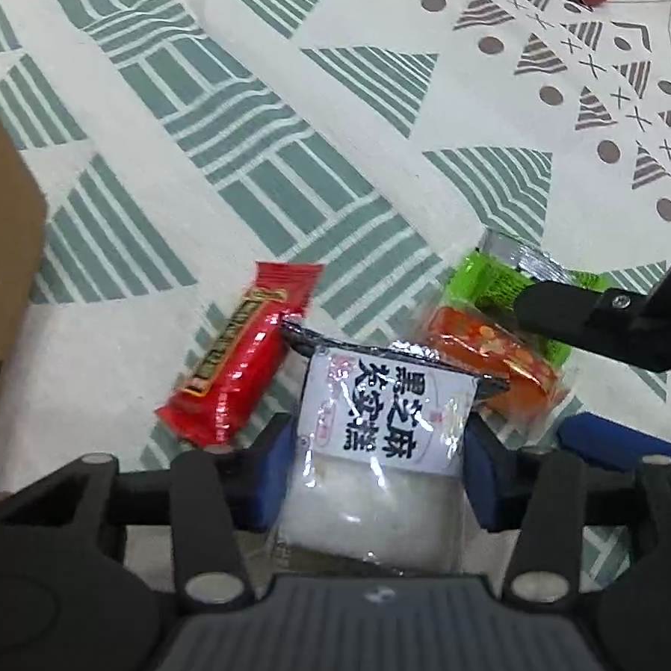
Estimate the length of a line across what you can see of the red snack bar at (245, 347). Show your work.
Actual span: about 2.1 cm
Edges: (222, 332), (277, 369)
Span in pixels = sqrt((277 - 222)^2 + (369 - 332)^2) = 66 px
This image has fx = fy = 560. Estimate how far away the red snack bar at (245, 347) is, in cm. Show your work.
Depth = focal length * actual span / span in pixels = 560 * 2.1 / 66 = 17.8 cm
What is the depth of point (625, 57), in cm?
33.3
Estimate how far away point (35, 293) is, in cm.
16.2
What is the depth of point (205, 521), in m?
0.07
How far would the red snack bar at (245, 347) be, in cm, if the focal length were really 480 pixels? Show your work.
Depth = focal length * actual span / span in pixels = 480 * 2.1 / 66 = 15.3 cm
